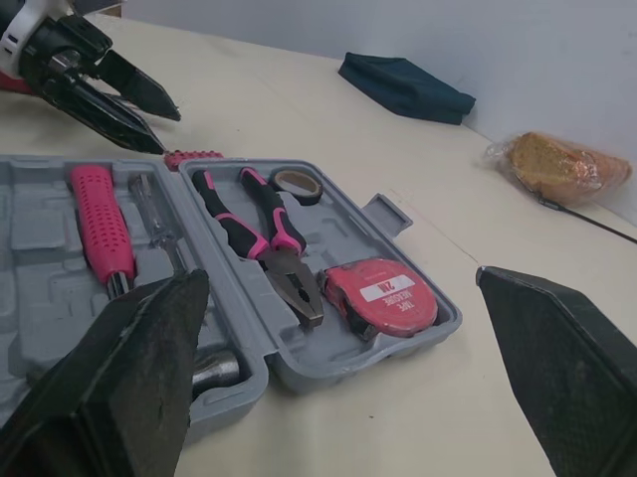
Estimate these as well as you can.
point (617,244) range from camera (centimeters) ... 49.8
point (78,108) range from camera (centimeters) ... 27.3
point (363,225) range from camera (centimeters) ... 30.2
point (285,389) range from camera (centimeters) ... 19.1
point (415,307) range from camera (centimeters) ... 22.9
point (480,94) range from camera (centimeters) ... 77.3
